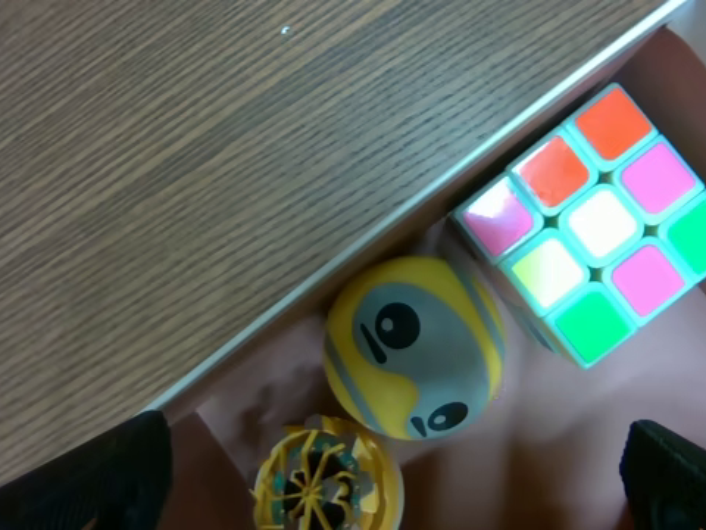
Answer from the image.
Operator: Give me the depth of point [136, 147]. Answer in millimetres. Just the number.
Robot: 206
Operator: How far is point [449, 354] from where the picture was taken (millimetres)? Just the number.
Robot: 128
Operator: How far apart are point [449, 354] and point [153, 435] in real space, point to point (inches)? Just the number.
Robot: 2.9
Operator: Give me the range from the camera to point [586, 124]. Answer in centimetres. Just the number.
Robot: 12.1
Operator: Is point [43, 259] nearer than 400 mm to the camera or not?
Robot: Yes
